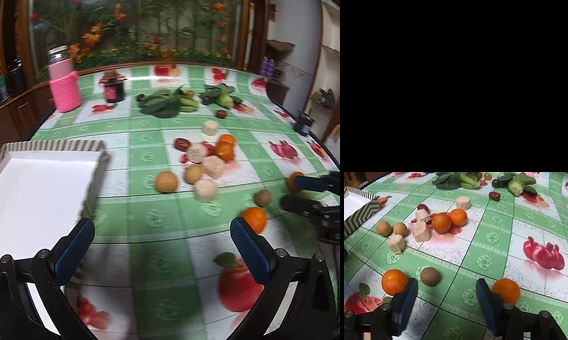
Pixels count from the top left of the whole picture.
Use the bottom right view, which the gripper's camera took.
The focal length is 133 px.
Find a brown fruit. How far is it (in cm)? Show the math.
Pixel: (430, 275)
Edge pixels: (423, 269), (437, 284)
Span in pixels = sqrt((437 - 423)**2 + (284 - 269)**2) = 21 px
Physical span ~ 2.5 cm
Depth = focal length * physical span / span in pixels = 133 * 2.5 / 21 = 15.8 cm
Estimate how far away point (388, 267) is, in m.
0.175
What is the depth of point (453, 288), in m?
0.153
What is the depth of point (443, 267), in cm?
17.2
